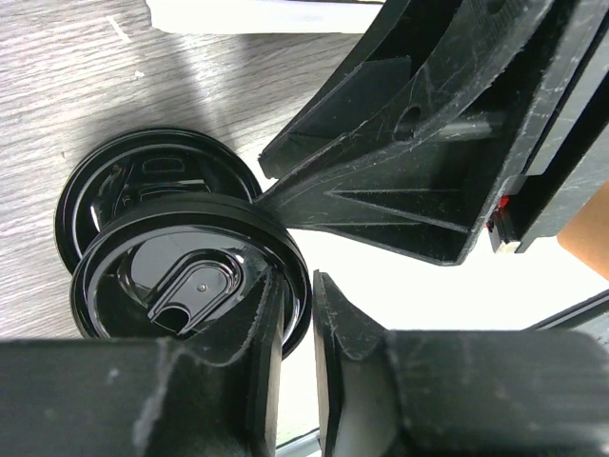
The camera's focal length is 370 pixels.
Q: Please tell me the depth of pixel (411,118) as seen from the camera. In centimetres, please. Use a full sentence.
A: Pixel (411,118) appears at a camera distance of 9.0 cm.
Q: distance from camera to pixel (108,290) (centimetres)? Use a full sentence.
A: Pixel (108,290) sits 13.3 cm from the camera.
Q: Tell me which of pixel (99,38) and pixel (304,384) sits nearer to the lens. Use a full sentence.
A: When pixel (99,38) and pixel (304,384) are compared by distance to the camera, the closer is pixel (99,38).
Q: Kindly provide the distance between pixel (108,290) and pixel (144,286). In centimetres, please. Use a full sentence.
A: The estimated distance from pixel (144,286) to pixel (108,290) is 1.2 cm.
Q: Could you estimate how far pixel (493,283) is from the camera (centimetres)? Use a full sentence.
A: The depth of pixel (493,283) is 32.3 cm.
